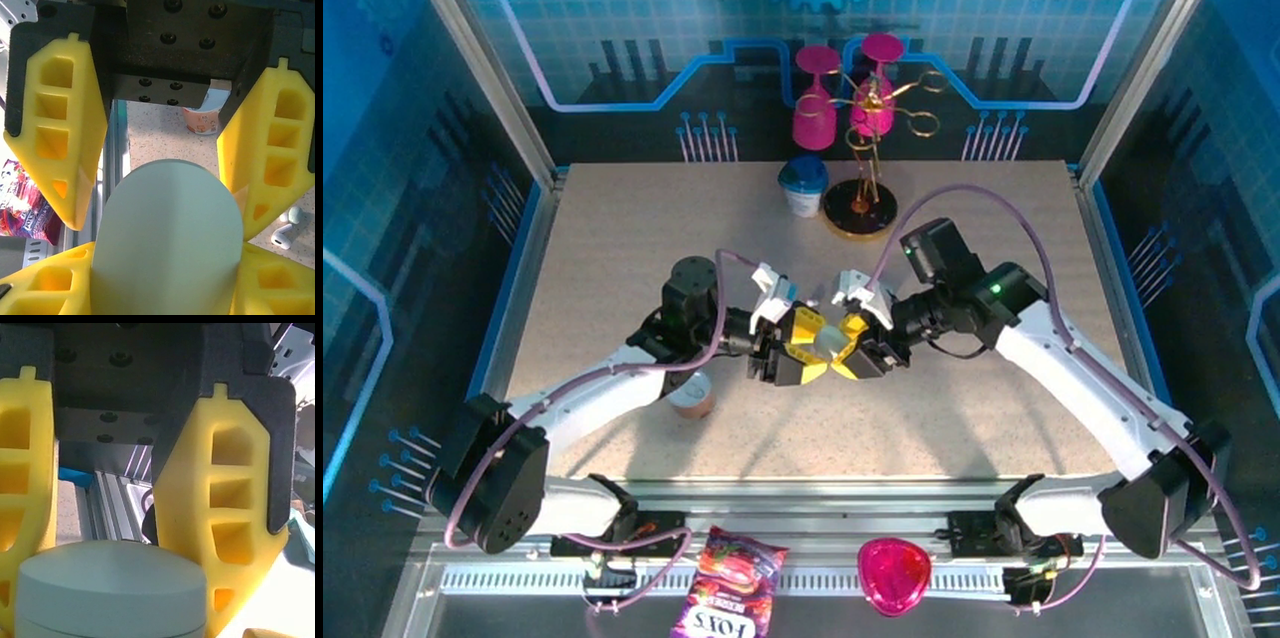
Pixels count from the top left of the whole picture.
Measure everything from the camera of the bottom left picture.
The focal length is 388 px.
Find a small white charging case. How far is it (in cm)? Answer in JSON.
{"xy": [109, 626], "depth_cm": 6.7}
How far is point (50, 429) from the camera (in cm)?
9.0
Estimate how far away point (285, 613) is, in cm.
57.0
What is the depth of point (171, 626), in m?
0.072
